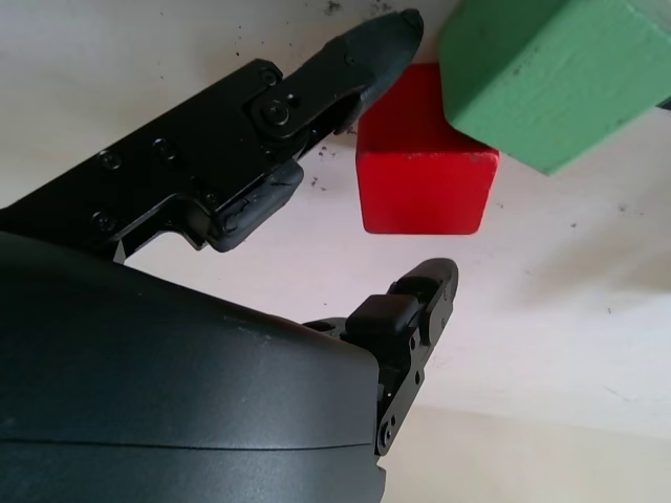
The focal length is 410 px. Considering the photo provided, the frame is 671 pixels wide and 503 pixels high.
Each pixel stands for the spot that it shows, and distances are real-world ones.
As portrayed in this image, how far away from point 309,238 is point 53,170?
0.16 meters

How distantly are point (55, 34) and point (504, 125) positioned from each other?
0.587 feet

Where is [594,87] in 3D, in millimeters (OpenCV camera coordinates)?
(67, -44, 109)

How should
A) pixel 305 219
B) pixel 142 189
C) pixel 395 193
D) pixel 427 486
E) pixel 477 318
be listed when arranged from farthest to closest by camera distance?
pixel 427 486 → pixel 477 318 → pixel 305 219 → pixel 395 193 → pixel 142 189

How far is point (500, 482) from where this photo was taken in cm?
84.0

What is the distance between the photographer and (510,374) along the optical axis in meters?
0.47

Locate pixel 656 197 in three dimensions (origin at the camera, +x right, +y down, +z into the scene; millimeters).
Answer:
(160, -28, 209)

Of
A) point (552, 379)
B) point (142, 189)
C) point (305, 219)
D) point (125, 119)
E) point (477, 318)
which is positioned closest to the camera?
point (142, 189)

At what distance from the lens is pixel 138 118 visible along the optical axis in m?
0.20

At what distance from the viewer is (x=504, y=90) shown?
113 mm

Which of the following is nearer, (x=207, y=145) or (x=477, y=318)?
(x=207, y=145)

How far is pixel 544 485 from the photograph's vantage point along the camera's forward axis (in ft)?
2.80

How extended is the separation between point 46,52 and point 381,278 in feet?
0.75

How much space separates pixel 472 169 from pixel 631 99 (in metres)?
0.05

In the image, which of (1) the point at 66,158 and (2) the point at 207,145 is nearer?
(2) the point at 207,145

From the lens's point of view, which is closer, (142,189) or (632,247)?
(142,189)

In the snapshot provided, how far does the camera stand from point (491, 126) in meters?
0.12

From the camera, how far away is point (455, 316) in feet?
1.16

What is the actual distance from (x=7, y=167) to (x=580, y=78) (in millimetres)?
295

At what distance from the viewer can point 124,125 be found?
8.08 inches

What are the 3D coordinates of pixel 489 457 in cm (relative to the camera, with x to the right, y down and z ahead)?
(29.3, 41.5, 82.8)

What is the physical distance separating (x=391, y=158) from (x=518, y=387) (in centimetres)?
47.4

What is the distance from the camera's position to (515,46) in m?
0.10
